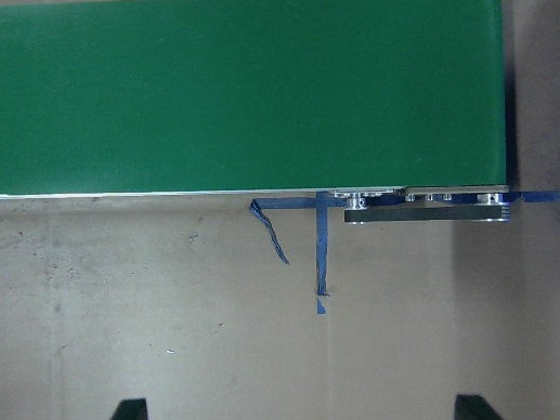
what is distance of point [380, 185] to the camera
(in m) approximately 0.393 m
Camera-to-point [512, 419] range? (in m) approximately 0.461 m
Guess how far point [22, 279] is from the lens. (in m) approximately 0.459 m
